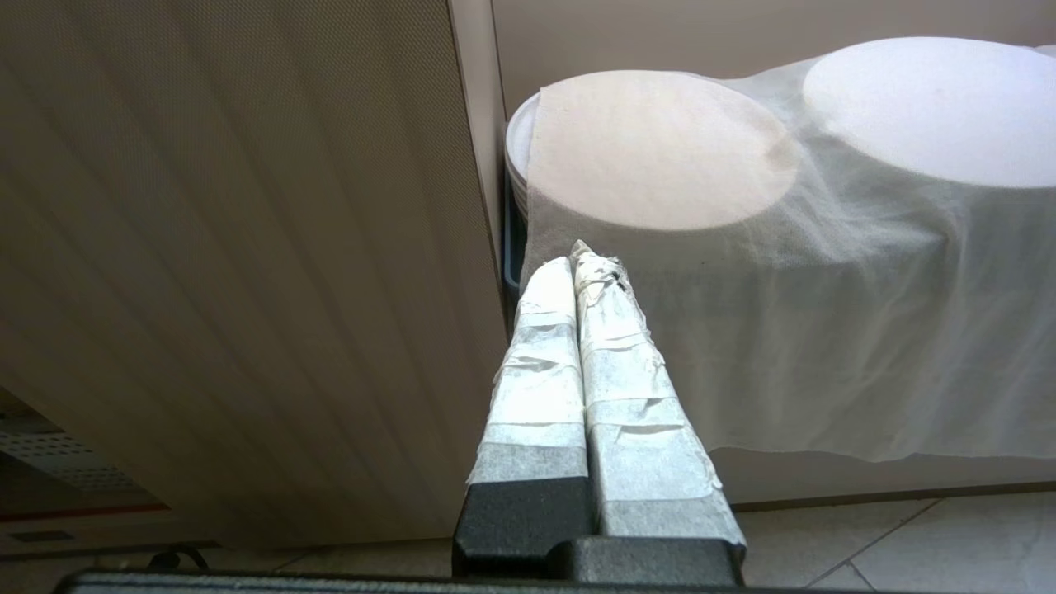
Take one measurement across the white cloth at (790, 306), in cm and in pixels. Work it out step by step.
Real size ≈ 38.8 cm
Edge pixels: (790, 65), (790, 450)
Size in the image = 450 − 65 = 385 px
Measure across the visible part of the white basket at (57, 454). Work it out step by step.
Real size ≈ 15.6 cm
Edge pixels: (16, 434), (128, 489)
Size in the image = √((128 − 16)² + (489 − 434)²) = 125 px
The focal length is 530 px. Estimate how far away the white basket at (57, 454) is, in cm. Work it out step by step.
Distance from the camera = focal length × real size ÷ size in the image = 530 × 15.6 ÷ 125 = 66.1 cm
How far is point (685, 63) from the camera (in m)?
0.63
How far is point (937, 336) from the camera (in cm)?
42.7
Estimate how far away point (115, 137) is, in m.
0.27
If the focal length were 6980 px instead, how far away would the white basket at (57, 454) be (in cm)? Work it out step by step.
Distance from the camera = focal length × real size ÷ size in the image = 6980 × 15.6 ÷ 125 = 871.1 cm
